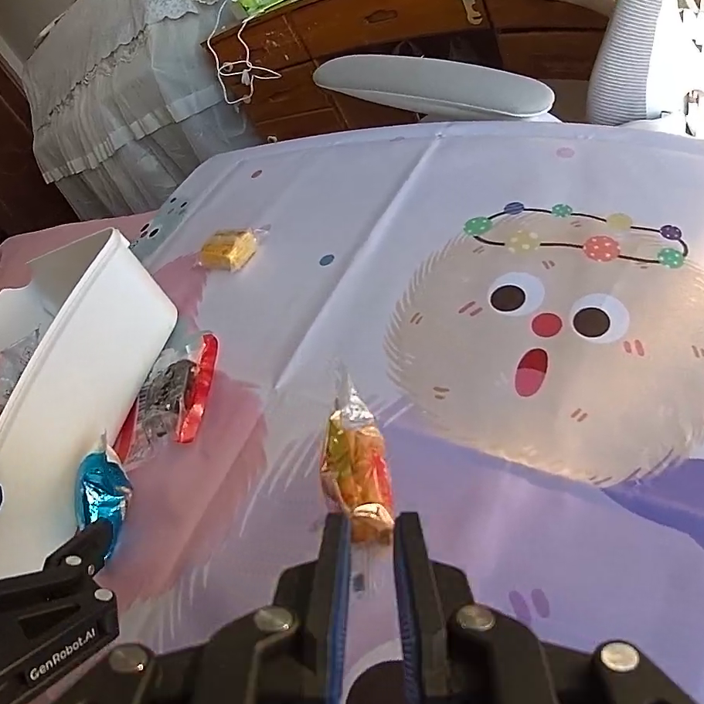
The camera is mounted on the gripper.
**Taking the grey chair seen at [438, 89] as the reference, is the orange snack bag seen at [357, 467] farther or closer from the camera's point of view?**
Closer

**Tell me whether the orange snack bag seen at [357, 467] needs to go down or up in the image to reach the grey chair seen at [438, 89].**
Up

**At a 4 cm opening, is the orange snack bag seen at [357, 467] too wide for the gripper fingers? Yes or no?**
No

